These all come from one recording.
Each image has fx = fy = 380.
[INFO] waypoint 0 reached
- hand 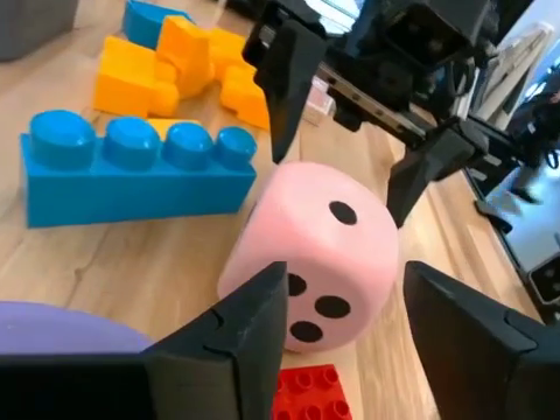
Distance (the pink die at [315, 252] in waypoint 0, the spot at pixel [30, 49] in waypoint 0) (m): 0.284
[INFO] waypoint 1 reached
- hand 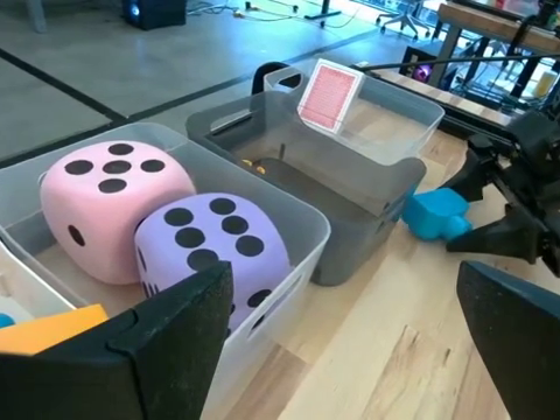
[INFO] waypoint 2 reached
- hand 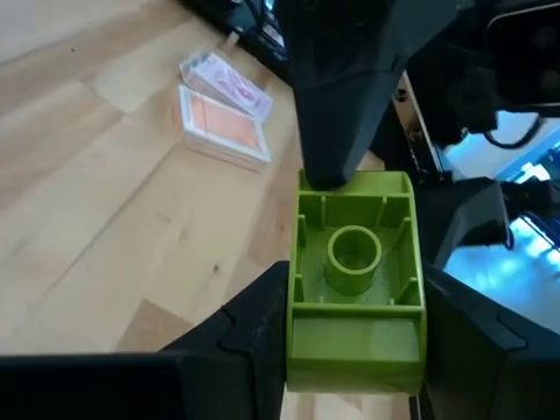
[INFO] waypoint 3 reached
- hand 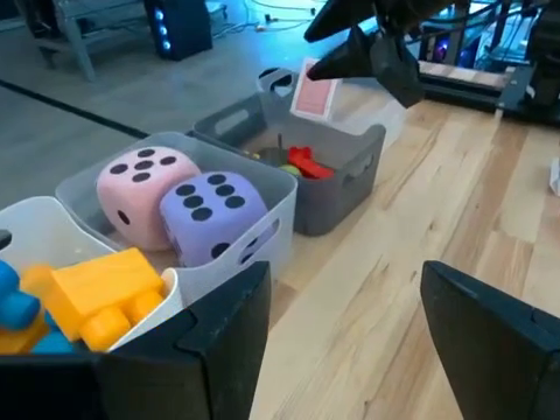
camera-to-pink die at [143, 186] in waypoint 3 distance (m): 0.353
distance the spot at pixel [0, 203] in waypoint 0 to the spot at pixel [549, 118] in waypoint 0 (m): 0.858
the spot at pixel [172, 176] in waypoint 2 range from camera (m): 0.315
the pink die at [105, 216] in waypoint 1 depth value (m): 0.246
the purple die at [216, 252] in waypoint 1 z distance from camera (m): 0.221
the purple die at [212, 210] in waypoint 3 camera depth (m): 0.314
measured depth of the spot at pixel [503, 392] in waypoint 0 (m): 0.058
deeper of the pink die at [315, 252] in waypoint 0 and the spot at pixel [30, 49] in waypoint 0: spot at pixel [30, 49] in waypoint 0
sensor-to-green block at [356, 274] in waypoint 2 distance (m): 0.090
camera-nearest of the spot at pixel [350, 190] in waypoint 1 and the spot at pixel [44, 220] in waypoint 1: spot at pixel [44, 220] in waypoint 1
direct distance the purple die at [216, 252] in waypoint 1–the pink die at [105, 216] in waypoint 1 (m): 0.079
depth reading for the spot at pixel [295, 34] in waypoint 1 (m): 3.793
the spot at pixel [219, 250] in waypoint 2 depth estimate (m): 0.295
